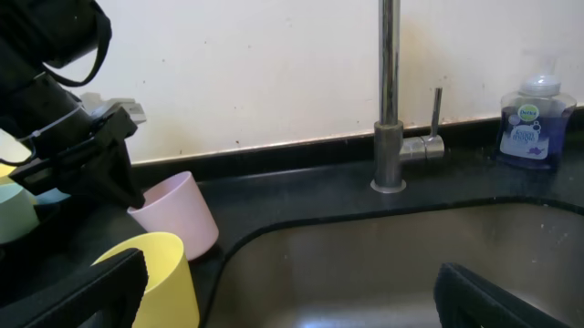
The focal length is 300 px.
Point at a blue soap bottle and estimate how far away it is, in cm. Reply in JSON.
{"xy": [536, 123], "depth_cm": 40.3}
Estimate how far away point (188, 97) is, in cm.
48.7
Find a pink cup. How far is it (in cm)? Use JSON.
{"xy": [178, 214], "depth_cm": 30.8}
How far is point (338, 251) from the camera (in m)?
0.410
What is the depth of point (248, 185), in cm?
50.6
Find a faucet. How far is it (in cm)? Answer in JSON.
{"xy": [390, 92], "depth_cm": 37.1}
